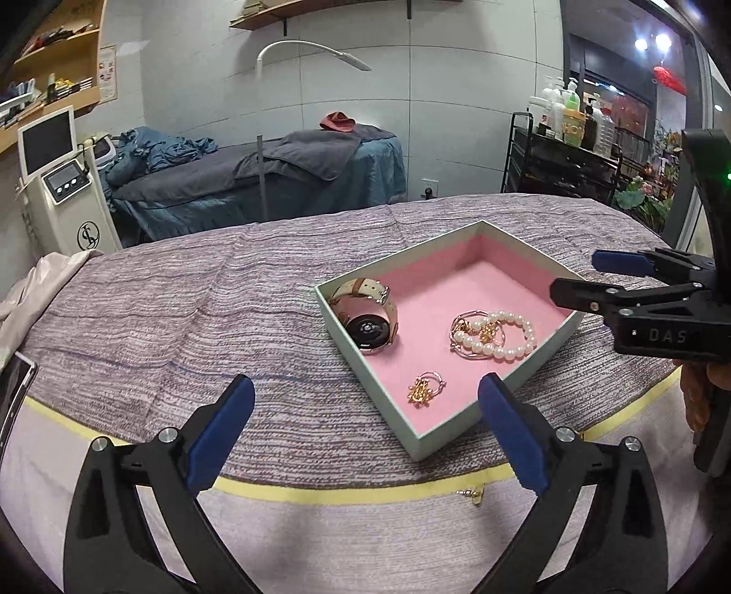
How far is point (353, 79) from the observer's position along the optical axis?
1107 millimetres

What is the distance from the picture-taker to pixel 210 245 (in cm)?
39.0

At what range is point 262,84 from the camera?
1227 mm

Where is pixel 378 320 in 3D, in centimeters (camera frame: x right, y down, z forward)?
(1.2, 2.2, 24.4)

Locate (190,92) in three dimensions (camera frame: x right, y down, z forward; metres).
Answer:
(-1.259, -1.465, 1.335)

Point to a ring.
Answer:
[422, 390]

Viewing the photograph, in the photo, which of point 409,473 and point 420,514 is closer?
point 420,514

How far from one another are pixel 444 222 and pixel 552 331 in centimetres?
22.7

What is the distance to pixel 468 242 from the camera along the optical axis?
289 millimetres

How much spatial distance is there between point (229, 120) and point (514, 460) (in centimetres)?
202.9

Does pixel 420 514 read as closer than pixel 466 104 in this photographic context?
Yes

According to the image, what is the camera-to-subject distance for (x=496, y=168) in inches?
45.62

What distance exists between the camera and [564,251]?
0.299 metres

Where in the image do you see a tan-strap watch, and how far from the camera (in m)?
(370, 320), 0.246 m

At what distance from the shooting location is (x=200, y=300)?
0.917 feet

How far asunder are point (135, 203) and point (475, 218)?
5.185 ft

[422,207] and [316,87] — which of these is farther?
[316,87]

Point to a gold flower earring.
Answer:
(488, 332)

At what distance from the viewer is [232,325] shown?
9.84 inches

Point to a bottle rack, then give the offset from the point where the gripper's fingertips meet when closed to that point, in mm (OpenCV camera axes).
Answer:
(562,151), offset (613, -482, 496)

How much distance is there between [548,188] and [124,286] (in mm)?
1090
